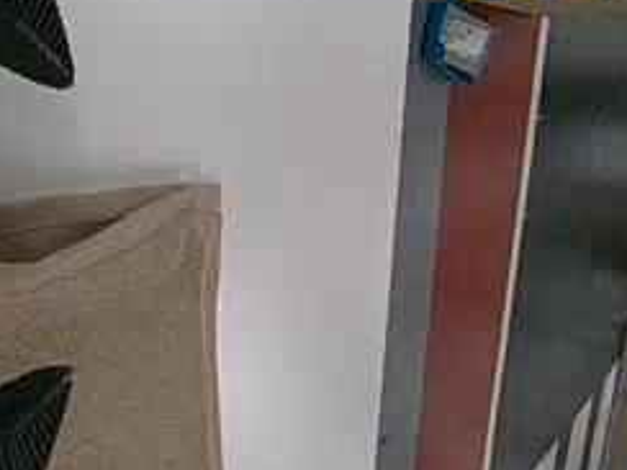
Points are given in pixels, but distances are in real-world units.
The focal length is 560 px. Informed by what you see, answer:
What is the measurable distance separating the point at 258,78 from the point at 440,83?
187.2cm

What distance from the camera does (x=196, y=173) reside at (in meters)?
0.316

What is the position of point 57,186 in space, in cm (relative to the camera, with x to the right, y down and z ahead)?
(-12.1, -2.3, 25.7)

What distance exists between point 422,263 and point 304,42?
6.411 feet

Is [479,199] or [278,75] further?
[479,199]

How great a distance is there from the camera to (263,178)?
35.7 centimetres

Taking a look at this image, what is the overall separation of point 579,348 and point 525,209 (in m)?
2.178

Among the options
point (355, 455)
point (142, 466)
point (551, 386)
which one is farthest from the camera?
point (551, 386)

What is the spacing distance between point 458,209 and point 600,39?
189.7 cm

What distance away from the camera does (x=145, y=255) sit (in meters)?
0.286

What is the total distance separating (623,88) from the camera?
407.7 centimetres

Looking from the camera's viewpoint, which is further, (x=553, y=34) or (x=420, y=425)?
(x=553, y=34)

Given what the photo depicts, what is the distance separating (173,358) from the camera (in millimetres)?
319

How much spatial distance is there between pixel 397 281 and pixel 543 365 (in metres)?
2.316

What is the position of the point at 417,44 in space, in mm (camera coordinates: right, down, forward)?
(354, -651, 1904)

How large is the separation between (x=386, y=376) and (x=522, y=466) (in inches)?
96.03

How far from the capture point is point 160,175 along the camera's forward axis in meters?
0.299

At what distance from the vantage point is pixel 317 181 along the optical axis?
15.70 inches

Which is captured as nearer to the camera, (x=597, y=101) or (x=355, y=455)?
(x=355, y=455)

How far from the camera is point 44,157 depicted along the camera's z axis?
0.818 feet

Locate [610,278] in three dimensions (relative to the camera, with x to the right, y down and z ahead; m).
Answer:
(2.578, 0.379, 4.925)

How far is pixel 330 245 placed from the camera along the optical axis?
0.425 metres

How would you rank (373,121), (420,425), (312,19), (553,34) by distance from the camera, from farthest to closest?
(553,34) → (420,425) → (373,121) → (312,19)
